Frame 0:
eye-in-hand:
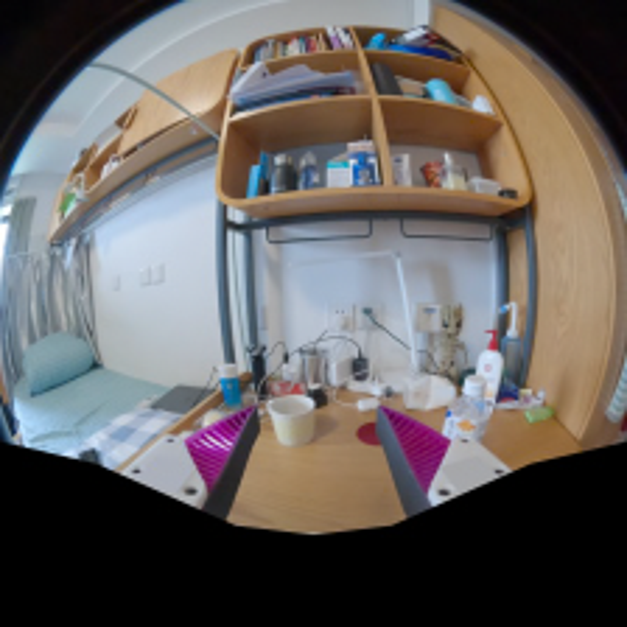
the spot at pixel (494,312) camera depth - 66.6 cm
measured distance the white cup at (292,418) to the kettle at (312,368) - 24.6 cm
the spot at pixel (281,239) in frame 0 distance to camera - 77.5 cm
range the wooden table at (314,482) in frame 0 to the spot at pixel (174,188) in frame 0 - 113.4 cm
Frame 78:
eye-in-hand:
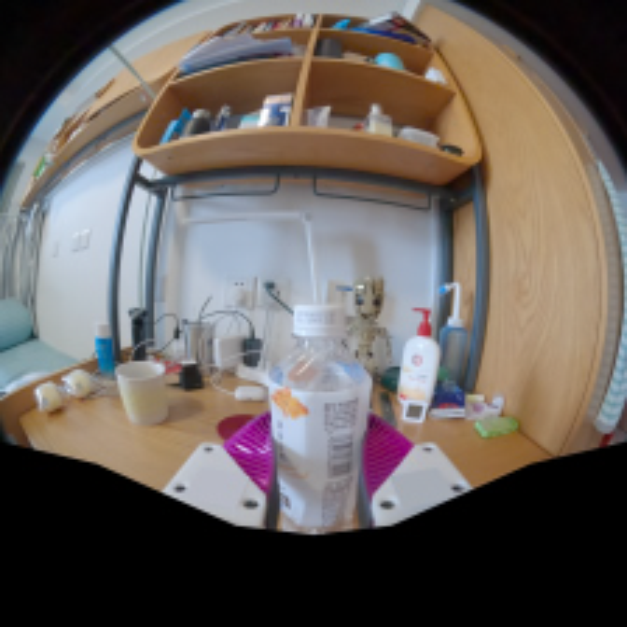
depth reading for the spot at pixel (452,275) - 59.2 cm
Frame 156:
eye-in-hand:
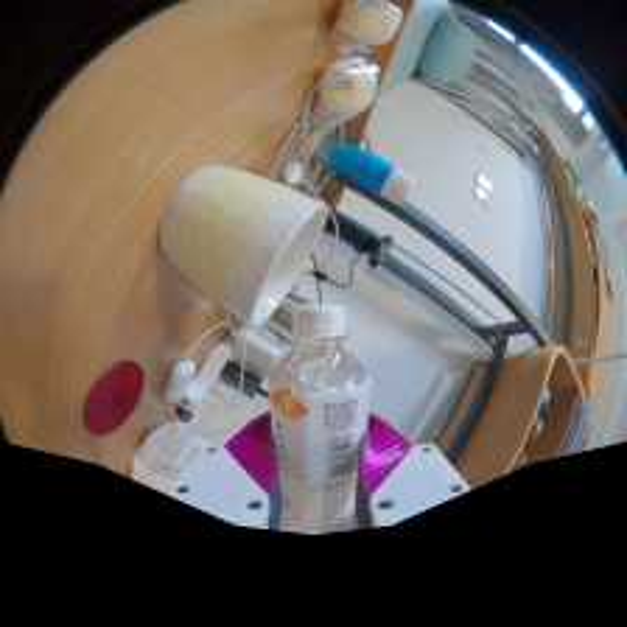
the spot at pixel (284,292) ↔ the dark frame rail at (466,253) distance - 30.4 cm
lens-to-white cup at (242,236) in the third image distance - 10.8 cm
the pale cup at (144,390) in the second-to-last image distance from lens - 27.1 cm
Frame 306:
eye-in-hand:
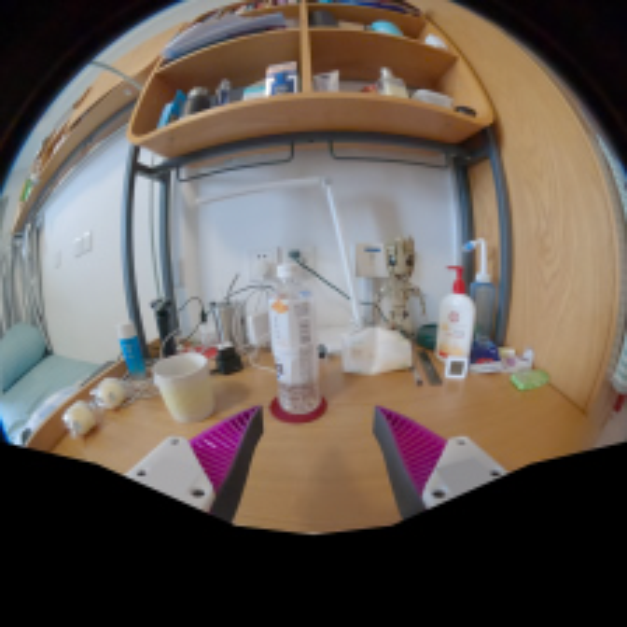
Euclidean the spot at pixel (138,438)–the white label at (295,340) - 28.3 cm
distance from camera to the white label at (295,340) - 29.6 cm
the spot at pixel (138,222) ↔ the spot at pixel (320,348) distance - 68.8 cm
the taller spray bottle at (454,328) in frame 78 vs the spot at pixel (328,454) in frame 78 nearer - the spot at pixel (328,454) in frame 78
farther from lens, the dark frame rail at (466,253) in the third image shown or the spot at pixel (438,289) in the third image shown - the spot at pixel (438,289) in the third image shown
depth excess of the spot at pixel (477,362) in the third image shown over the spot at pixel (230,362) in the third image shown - 12.3 cm
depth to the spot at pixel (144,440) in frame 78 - 23.9 cm
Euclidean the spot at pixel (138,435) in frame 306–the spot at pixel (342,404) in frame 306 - 32.4 cm
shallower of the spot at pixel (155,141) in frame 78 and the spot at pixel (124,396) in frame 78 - the spot at pixel (124,396) in frame 78
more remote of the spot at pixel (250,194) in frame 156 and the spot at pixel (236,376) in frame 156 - the spot at pixel (236,376) in frame 156
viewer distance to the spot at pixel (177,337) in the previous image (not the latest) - 22.6 cm
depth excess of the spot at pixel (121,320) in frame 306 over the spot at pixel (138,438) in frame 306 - 42.1 cm
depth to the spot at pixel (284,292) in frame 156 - 18.8 cm
